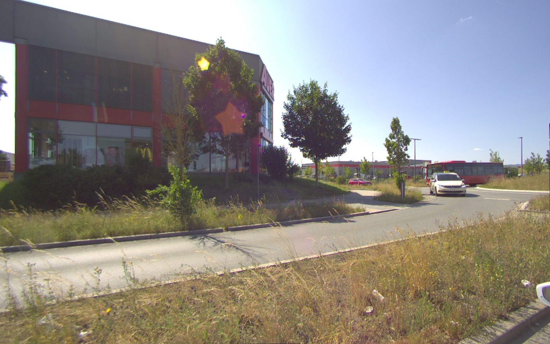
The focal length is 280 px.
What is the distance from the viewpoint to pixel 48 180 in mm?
11797

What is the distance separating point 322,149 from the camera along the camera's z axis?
20.9 m

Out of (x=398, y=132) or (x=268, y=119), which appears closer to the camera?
(x=398, y=132)

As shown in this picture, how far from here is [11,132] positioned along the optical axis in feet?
58.2

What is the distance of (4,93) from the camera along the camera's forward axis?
1271 cm

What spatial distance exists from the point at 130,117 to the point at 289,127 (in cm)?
1183

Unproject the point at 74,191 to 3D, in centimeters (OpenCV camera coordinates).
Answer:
(-935, 78, 1300)

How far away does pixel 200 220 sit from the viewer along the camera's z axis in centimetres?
911

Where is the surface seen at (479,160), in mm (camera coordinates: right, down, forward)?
(25896, -1697, 36124)

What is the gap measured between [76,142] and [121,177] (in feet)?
32.9

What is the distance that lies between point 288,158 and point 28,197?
1713 centimetres

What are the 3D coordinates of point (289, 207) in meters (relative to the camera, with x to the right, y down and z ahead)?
(0.46, 1.26, 10.86)

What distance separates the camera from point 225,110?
18072mm

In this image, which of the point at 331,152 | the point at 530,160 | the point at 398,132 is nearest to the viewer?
the point at 331,152

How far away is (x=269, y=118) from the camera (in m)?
32.7

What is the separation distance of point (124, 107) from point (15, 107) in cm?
612

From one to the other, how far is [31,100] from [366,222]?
21827 mm

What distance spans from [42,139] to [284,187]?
2045cm

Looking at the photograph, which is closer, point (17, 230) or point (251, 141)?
point (17, 230)

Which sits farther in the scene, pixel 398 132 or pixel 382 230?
pixel 398 132

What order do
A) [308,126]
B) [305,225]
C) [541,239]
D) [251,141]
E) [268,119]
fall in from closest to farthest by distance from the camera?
1. [541,239]
2. [305,225]
3. [308,126]
4. [251,141]
5. [268,119]

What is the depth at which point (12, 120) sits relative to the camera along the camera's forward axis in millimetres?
17807

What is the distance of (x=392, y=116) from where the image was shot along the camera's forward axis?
78.8 ft
